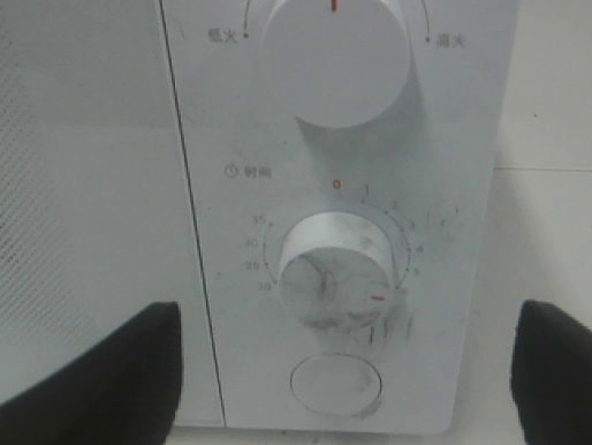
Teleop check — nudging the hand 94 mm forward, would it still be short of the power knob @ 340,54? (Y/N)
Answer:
N.
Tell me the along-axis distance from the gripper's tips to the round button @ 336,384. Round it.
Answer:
0.08 m.
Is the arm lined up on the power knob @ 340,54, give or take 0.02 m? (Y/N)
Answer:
N.
